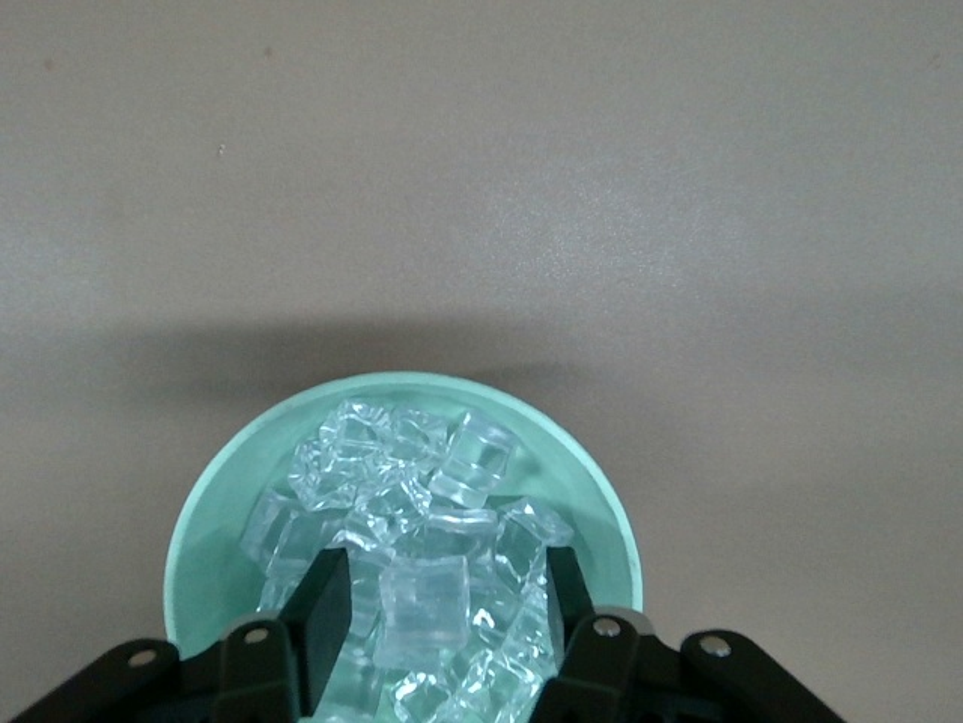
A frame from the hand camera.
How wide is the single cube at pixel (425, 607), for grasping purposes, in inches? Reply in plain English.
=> Edge to edge, the single cube at pixel (425, 607) spans 1.1 inches.
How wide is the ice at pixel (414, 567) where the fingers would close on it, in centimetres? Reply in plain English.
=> The real width of the ice at pixel (414, 567) is roughly 2.9 centimetres.
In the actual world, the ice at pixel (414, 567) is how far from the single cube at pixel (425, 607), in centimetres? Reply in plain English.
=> The Euclidean distance from the ice at pixel (414, 567) to the single cube at pixel (425, 607) measures 1.4 centimetres.
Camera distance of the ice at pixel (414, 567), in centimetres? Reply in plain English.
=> The ice at pixel (414, 567) has a depth from the camera of 19.4 centimetres.
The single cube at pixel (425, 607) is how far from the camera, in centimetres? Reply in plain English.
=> The estimated depth of the single cube at pixel (425, 607) from the camera is 19.4 centimetres.
